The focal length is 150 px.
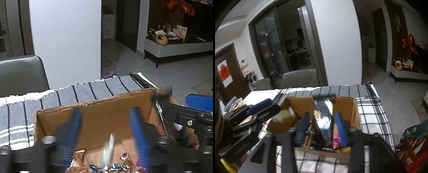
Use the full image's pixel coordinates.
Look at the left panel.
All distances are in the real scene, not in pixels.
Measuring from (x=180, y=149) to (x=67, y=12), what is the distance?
123.6cm

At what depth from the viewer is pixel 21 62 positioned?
0.524 m

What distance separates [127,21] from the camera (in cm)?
289.7

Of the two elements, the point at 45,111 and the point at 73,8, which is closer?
the point at 45,111

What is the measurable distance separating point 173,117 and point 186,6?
2595 mm

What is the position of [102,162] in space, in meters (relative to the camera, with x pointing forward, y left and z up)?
(0.304, 0.008, -0.166)

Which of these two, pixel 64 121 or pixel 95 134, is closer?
pixel 64 121

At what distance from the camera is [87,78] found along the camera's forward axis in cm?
150.2

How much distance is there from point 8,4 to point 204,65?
310.0 centimetres

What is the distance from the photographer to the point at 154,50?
2245mm

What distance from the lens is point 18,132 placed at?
1.177 ft

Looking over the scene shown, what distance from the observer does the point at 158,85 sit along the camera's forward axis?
6.274 ft

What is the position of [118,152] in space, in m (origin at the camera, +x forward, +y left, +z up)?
(0.327, -0.028, -0.151)

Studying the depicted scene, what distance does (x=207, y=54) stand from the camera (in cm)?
288.4

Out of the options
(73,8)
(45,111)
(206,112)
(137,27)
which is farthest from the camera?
(137,27)

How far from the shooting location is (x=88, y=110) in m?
0.255

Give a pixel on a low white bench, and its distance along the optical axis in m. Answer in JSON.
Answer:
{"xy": [180, 47], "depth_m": 2.268}

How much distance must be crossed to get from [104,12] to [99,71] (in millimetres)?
2343
